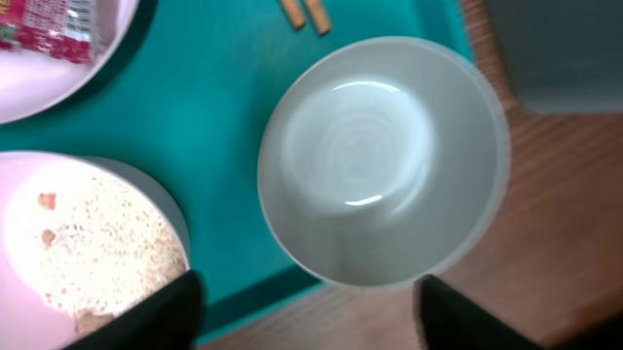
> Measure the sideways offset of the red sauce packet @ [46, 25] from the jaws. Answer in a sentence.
With respect to the gripper tips, the lateral displacement of the red sauce packet @ [46, 25] is 0.119 m left.
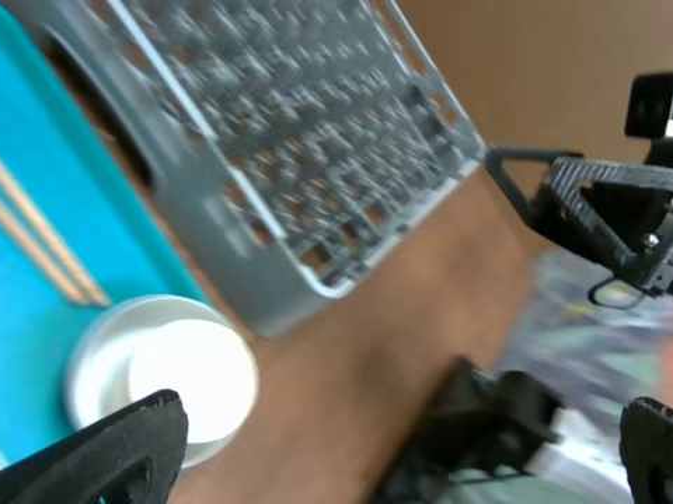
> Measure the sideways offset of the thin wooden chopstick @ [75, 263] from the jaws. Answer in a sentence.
With respect to the gripper tips, the lateral displacement of the thin wooden chopstick @ [75, 263] is 0.246 m left.
